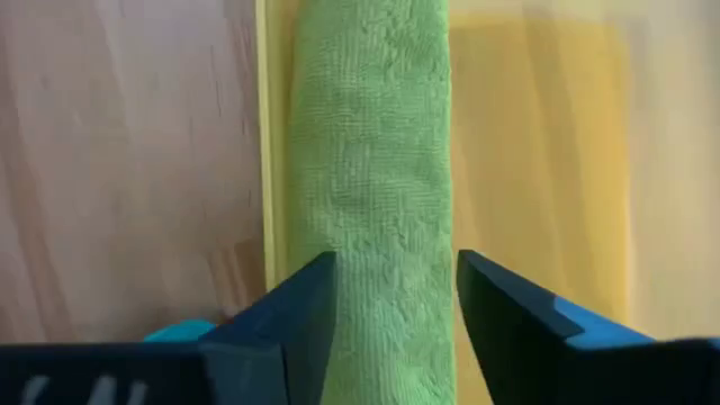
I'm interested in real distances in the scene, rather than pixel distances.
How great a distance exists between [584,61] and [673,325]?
152mm

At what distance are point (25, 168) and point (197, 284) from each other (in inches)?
2.99

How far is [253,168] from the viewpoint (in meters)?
0.152

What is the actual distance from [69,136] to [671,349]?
0.592ft

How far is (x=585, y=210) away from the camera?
18.5 cm

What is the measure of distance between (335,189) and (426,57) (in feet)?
0.178

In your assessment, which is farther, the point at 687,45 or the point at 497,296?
the point at 687,45

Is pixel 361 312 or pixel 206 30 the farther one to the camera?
pixel 206 30

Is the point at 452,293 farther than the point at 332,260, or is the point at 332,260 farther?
the point at 452,293

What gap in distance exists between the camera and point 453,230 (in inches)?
6.66

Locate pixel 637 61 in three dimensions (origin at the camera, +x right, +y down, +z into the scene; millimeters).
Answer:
(147, -76, 192)

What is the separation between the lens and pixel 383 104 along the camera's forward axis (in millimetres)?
117

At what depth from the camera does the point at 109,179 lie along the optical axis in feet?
0.462

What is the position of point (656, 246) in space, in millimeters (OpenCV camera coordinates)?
(160, 23, 195)

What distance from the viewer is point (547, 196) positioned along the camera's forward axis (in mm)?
179

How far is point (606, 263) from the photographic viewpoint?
0.188 meters

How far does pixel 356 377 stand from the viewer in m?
0.108
